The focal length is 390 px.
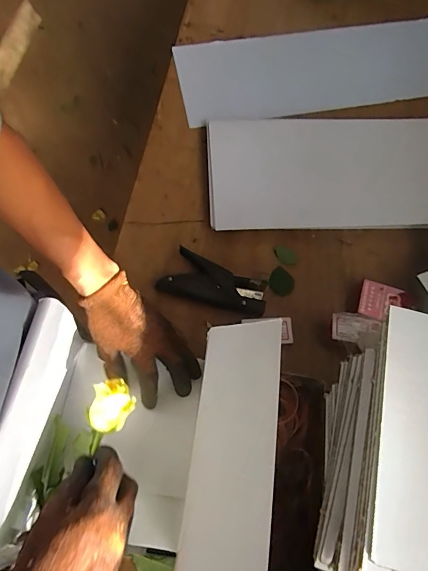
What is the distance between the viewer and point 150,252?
0.59 m

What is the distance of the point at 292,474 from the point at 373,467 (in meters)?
0.23

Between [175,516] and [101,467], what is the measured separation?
14.2 cm

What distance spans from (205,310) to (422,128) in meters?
0.49

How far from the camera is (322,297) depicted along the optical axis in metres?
0.57

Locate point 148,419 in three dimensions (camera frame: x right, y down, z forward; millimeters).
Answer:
(-78, 159, 460)

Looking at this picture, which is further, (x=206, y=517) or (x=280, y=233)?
(x=280, y=233)

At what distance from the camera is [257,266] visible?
1.952 ft

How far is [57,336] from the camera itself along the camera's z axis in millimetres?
382

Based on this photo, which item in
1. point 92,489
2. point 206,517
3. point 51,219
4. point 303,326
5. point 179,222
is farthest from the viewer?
point 179,222

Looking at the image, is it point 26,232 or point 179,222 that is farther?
point 179,222

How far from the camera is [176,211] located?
2.056ft

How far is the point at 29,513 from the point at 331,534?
31.9 cm

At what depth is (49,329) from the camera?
374mm

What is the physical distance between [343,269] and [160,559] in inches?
17.75

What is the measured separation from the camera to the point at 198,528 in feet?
0.94

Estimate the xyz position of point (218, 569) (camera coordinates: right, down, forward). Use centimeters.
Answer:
(0.3, 19.7, 26.8)

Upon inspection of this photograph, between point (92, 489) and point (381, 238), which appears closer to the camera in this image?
point (92, 489)

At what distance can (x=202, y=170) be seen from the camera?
658 millimetres

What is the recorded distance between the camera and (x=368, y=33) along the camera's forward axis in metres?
0.82

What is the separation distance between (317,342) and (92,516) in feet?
1.16

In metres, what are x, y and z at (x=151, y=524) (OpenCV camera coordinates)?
(-0.070, 0.265, 0.430)

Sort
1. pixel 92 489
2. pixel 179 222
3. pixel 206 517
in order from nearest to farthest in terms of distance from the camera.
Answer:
1. pixel 206 517
2. pixel 92 489
3. pixel 179 222
